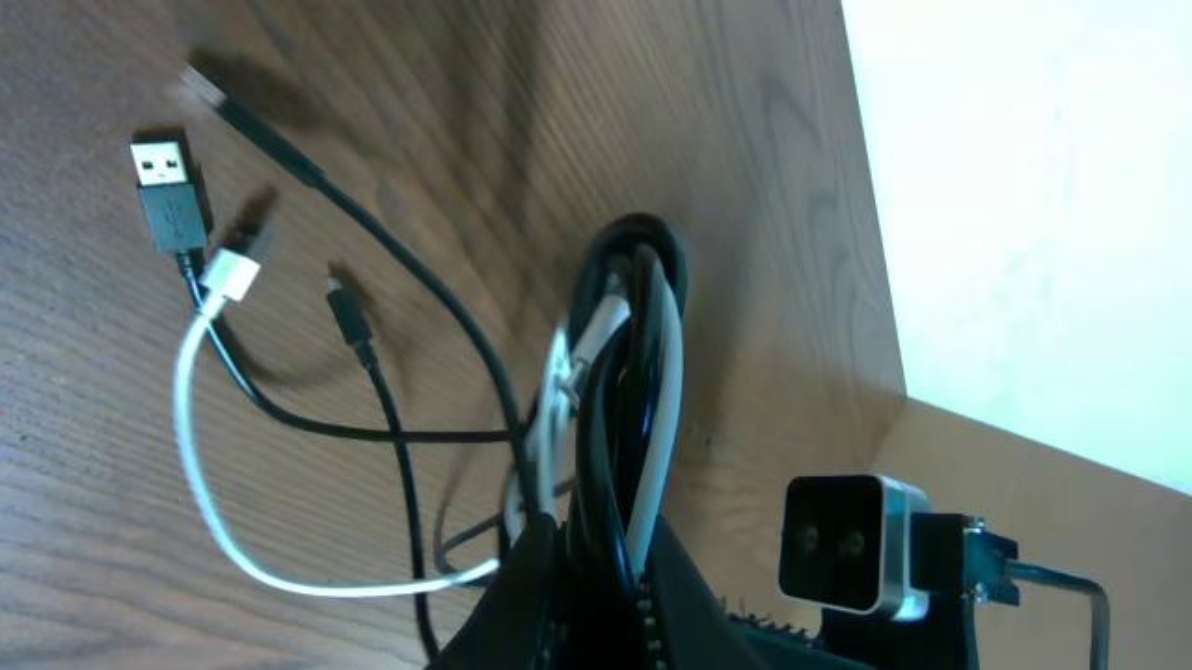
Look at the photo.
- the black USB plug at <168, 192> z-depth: 18.5 cm
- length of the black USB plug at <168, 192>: 3.4 cm
